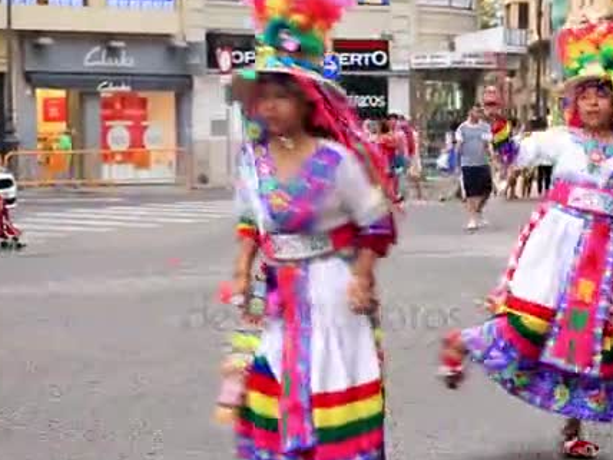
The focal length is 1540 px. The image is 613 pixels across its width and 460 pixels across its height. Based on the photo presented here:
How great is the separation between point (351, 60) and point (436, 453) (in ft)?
124

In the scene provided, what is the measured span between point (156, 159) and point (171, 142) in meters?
4.36

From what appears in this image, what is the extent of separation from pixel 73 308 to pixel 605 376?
6.73 m

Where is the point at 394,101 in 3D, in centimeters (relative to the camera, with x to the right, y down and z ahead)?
(257, -377, 4509)

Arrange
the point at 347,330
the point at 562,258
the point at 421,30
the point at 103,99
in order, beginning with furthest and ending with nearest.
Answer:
the point at 421,30
the point at 103,99
the point at 562,258
the point at 347,330

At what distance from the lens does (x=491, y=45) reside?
48.2m

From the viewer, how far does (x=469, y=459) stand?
22.5 ft

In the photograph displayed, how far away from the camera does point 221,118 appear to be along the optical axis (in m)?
42.0

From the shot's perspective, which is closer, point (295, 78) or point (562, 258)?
point (295, 78)

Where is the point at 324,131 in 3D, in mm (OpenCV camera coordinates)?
(60, -333, 5210)

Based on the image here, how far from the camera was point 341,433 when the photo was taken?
5.01 meters

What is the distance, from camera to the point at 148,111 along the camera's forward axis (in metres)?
41.3

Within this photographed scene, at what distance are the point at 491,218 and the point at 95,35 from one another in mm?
19166

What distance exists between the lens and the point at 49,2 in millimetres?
39568

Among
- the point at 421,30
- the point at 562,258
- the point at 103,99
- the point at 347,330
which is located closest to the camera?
the point at 347,330

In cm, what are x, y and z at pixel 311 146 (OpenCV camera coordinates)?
(2, -28, 517)

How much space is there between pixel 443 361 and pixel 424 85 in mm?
41748

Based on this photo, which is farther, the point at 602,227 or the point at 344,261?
the point at 602,227

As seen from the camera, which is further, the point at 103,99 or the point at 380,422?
the point at 103,99

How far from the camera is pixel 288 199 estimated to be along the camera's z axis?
5.15 m

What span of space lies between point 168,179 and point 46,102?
482 centimetres

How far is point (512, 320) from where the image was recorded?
22.8 feet

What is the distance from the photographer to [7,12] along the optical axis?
3811cm
